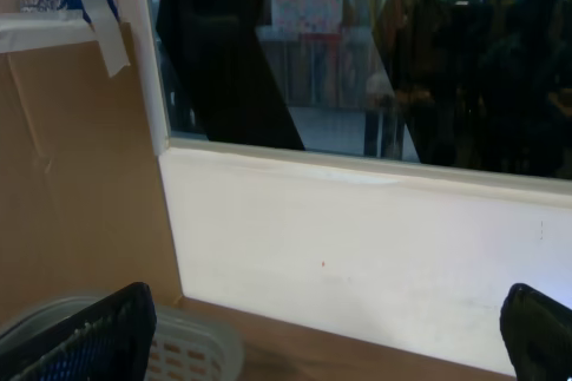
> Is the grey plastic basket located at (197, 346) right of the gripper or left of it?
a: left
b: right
a
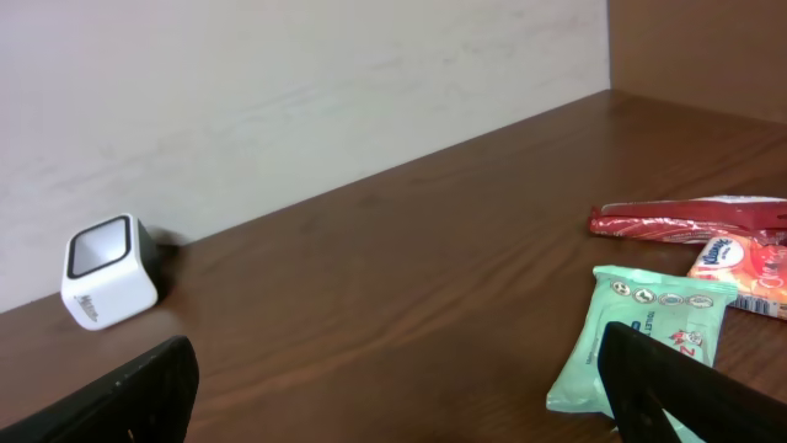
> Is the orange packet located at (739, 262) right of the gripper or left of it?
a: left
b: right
b
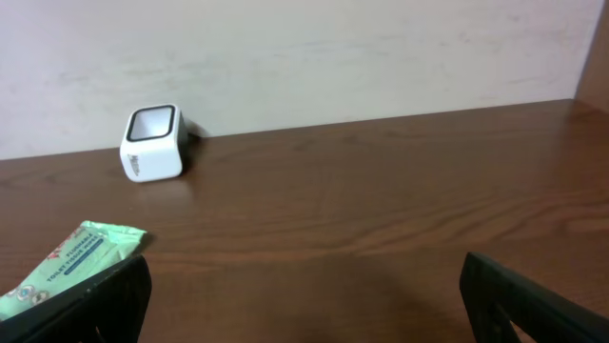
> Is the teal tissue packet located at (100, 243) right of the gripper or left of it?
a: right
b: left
b
